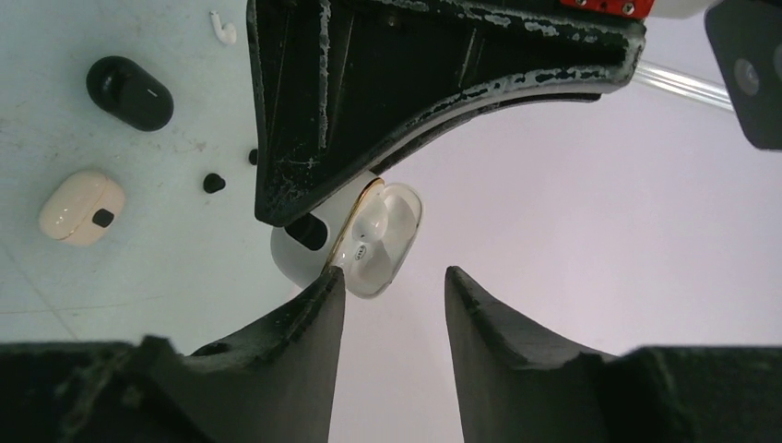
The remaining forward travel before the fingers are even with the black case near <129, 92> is 159 millimetres.
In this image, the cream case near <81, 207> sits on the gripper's left.
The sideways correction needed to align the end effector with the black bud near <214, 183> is 189 millimetres to the left.
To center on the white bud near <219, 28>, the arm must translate left.
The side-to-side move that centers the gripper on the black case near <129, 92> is 181 millimetres to the left.
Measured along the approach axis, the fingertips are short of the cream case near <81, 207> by 97 millimetres.
